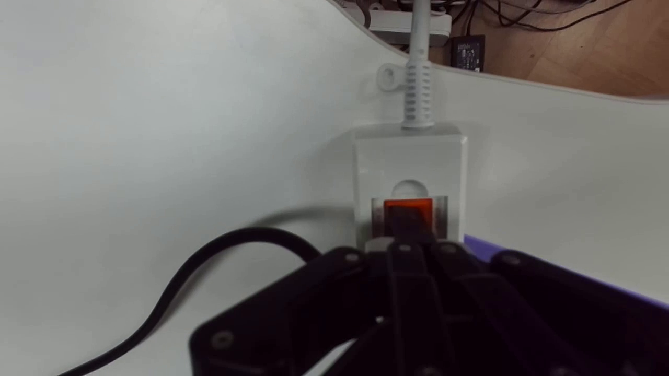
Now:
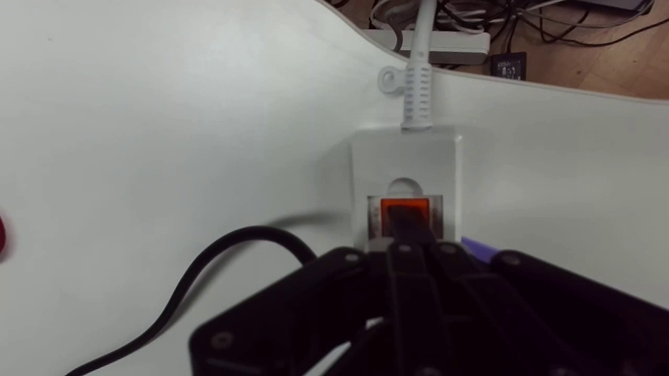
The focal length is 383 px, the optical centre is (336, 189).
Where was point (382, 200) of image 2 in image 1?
[385, 201]
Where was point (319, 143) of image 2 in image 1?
[313, 140]
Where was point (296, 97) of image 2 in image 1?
[289, 92]
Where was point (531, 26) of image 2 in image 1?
[489, 9]
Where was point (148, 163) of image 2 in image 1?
[124, 161]
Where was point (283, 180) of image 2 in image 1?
[274, 178]
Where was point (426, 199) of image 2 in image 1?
[430, 199]
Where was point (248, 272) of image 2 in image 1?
[237, 271]
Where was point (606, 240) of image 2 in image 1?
[585, 230]
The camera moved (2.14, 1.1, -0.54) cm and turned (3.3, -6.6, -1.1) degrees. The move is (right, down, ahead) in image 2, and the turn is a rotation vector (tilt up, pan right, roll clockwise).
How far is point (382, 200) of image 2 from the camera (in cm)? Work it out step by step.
In image 1: (385, 201)
Lens distortion: small
Corrected for the turn = (385, 201) rotated by (-3.3, 6.6, 1.1) degrees = (431, 225)
Shift in x = 431 − 382 = 49 px
Pixels from centre = 431 − 336 = 95 px
Depth = (focal length × move right − pixels from centre × move ahead) ÷ shift = (383 × 2.14 − 95 × (-0.54)) ÷ 49 = (819.62 − (-51.3)) ÷ 49 = 870.92 ÷ 49 = 17.8 cm
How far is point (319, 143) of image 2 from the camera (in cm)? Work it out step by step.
In image 1: (313, 140)
Lens distortion: small
Corrected for the turn = (313, 140) rotated by (-3.3, 6.6, 1.1) degrees = (358, 162)
Shift in x = 358 − 319 = 39 px
Pixels from centre = 358 − 336 = 22 px
Depth = (focal length × move right − pixels from centre × move ahead) ÷ shift = (383 × 2.14 − 22 × (-0.54)) ÷ 39 = (819.62 − (-11.88)) ÷ 39 = 831.5 ÷ 39 = 21.3 cm
